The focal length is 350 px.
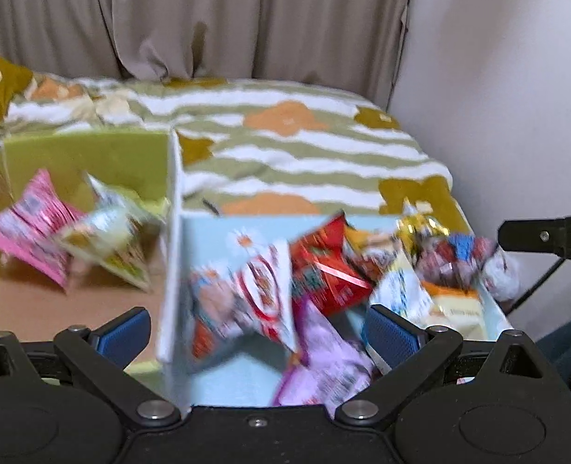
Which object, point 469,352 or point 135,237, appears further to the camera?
point 135,237

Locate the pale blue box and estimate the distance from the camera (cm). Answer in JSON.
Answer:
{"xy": [218, 382], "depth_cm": 30.2}

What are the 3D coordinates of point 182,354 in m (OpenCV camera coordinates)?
(-0.098, 0.118, 0.310)

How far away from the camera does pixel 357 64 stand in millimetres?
1433

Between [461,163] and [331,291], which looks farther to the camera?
[461,163]

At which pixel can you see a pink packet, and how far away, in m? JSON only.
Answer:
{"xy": [28, 229], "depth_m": 0.301}

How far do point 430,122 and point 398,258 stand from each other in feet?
3.794

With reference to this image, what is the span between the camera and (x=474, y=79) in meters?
0.986

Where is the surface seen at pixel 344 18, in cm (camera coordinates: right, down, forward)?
(26.5, -90.7, 126.7)

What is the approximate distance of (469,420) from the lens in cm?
5.2

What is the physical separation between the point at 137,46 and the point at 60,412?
56.21 inches

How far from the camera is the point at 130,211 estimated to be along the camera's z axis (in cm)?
34.0

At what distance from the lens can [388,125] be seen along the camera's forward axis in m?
1.198

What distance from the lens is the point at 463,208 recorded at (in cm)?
112.1

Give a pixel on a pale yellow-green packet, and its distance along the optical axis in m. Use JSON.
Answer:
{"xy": [111, 238], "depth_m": 0.319}

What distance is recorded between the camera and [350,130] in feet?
3.636

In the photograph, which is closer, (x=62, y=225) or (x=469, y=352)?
(x=469, y=352)

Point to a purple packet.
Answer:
(325, 364)

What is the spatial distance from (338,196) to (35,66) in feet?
4.573

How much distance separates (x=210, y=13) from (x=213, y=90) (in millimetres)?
333

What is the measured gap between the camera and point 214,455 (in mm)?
48
